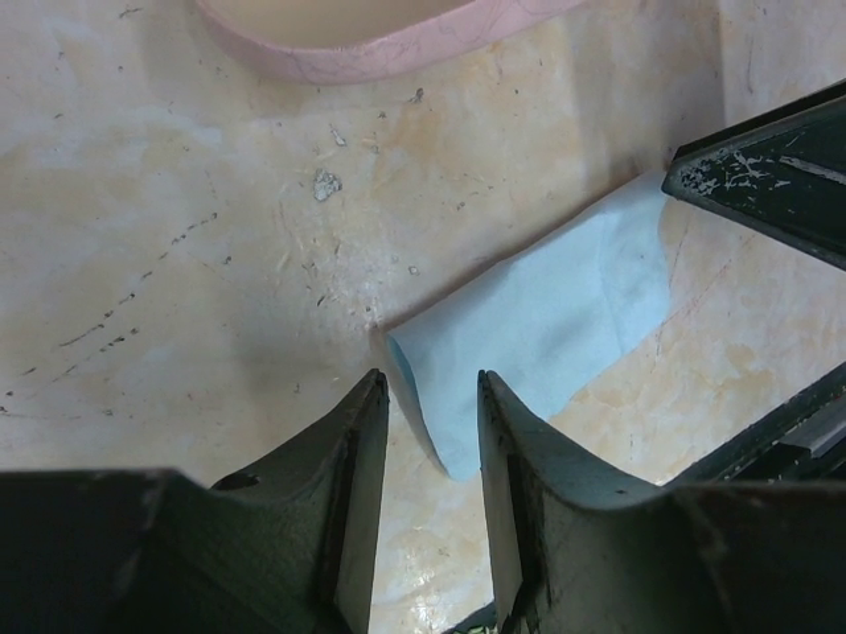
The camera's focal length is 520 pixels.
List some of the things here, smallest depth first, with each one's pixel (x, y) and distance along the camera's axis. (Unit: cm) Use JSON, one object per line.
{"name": "pink bowl", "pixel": [339, 48], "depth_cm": 9.9}
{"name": "light blue cloth", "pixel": [550, 317], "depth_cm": 20.2}

